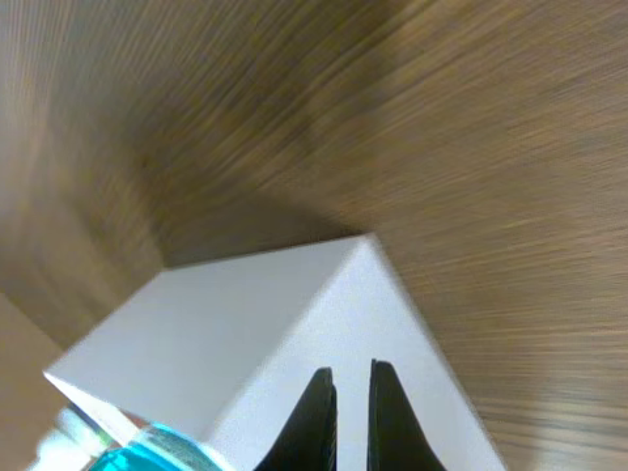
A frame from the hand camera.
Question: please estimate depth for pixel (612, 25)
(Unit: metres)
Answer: 0.084

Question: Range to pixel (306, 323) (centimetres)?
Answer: 14.1

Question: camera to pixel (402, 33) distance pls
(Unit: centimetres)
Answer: 11.1

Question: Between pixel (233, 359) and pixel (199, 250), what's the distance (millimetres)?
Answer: 126

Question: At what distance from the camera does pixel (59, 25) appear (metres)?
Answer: 0.198

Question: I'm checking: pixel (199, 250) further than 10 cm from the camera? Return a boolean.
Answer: True

